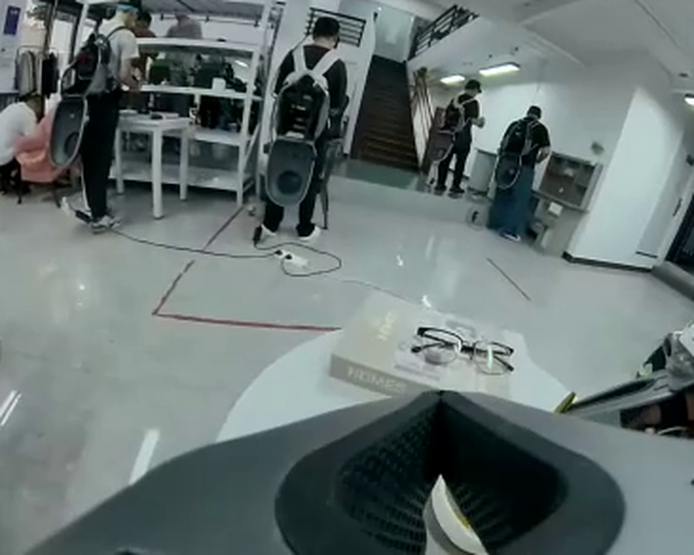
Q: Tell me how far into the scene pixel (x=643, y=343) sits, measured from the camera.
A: 1.46 metres
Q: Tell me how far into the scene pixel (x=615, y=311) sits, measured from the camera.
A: 1.88 metres
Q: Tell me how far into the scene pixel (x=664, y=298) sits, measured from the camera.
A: 2.27 metres
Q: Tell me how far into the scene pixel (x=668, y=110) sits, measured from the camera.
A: 1.73 metres
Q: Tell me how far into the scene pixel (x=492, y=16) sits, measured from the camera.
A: 2.18 metres
